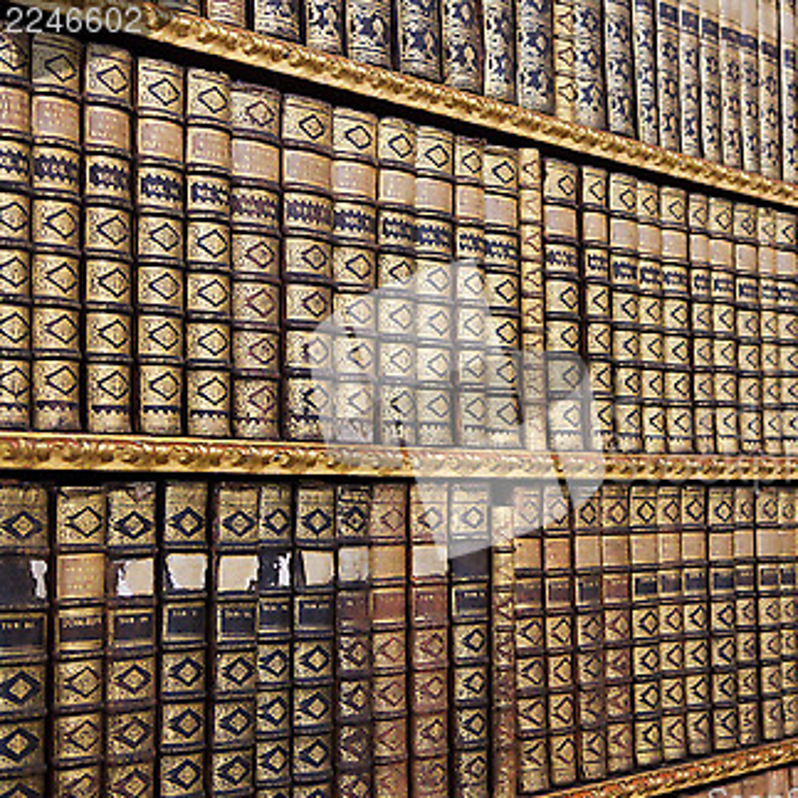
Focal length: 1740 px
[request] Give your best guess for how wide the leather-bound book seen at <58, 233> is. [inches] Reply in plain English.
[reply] The leather-bound book seen at <58, 233> is approximately 1.7 in in width.
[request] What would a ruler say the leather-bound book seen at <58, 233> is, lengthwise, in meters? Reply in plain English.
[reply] Taking its longest dimension, the leather-bound book seen at <58, 233> measures about 0.380 m.
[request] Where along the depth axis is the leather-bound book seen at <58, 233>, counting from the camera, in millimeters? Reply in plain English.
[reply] The camera is separated from the leather-bound book seen at <58, 233> by 1671 mm.
